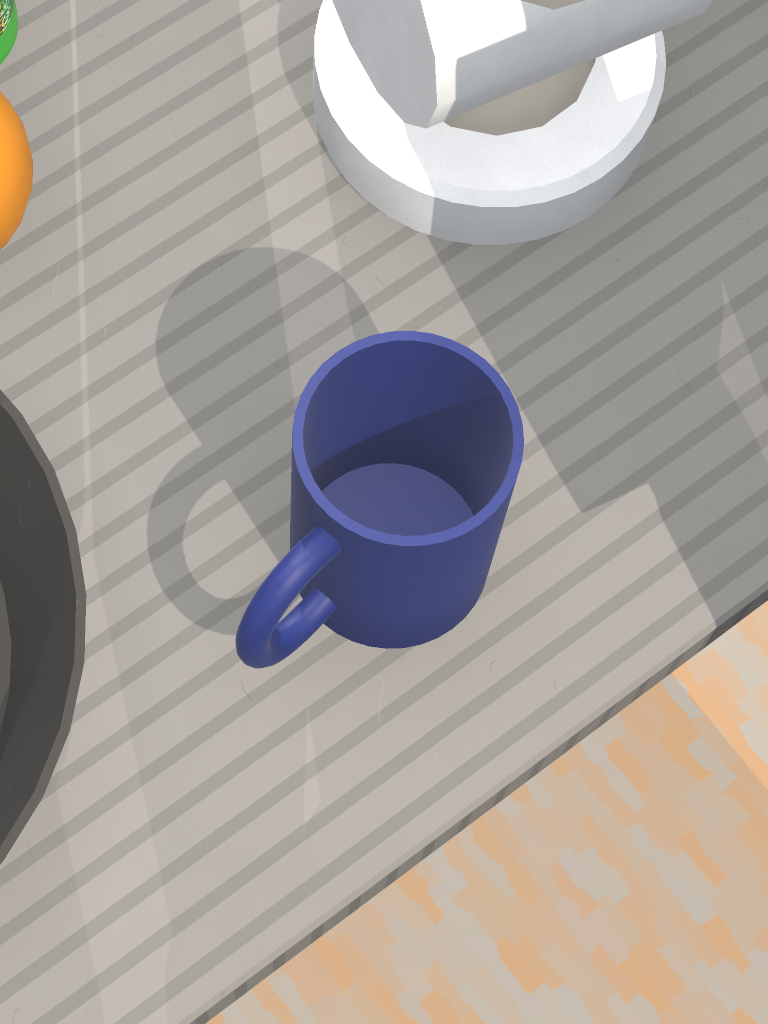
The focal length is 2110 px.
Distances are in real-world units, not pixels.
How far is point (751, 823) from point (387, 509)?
29.76 inches

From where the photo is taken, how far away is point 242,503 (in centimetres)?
68.9

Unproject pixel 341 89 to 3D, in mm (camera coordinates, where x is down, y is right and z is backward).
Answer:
(-141, -14, -704)

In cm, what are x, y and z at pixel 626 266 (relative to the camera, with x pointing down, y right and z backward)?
(-8.5, 8.4, -72.5)

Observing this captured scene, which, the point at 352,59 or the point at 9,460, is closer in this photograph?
the point at 9,460

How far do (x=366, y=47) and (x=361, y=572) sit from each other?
178 millimetres

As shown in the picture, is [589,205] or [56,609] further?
[589,205]

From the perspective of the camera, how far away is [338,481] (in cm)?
68.9

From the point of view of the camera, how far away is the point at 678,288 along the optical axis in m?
0.723

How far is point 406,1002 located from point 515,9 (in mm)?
843

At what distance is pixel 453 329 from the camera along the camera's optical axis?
714mm

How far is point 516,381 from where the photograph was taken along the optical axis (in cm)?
70.8

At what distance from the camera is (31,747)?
626 mm

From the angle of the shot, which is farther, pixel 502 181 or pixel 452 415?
pixel 502 181

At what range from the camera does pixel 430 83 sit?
0.626 meters

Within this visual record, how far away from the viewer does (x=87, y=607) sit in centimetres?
67.4

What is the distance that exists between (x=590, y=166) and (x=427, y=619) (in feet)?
0.541
